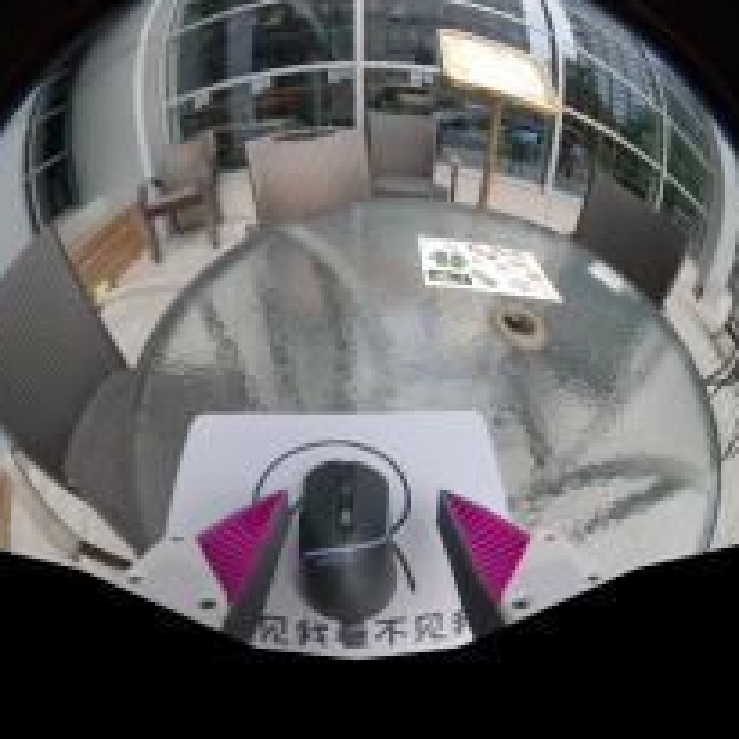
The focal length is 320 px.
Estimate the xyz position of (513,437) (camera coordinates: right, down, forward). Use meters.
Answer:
(0.129, 0.060, 0.256)

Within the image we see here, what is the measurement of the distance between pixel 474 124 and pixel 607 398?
9.858 feet

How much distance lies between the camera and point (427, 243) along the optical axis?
49.2 cm

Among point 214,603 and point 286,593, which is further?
point 286,593

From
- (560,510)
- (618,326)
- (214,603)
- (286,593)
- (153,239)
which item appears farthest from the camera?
(153,239)

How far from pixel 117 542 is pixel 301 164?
1.56m

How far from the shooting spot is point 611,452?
240 millimetres

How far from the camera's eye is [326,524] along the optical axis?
0.560ft

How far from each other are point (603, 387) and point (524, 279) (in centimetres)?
21.6

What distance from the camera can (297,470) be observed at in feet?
0.77

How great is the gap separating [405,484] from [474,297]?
26.7 centimetres

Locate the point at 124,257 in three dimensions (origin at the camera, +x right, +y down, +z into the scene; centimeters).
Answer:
(-211.9, -99.1, 197.8)

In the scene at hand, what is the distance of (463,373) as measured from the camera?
305 mm

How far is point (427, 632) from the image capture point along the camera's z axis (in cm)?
15.2

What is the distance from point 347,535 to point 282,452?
102 mm

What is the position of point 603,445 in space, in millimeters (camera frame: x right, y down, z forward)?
(239, 75, 246)

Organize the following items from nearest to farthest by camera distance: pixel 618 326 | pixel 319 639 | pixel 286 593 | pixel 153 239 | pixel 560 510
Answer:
pixel 319 639, pixel 286 593, pixel 560 510, pixel 618 326, pixel 153 239

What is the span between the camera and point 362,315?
359mm

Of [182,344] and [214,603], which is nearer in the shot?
[214,603]

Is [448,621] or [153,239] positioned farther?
[153,239]

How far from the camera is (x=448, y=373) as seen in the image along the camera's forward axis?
0.30m

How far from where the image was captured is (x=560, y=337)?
349mm

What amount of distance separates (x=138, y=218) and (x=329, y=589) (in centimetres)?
320.9
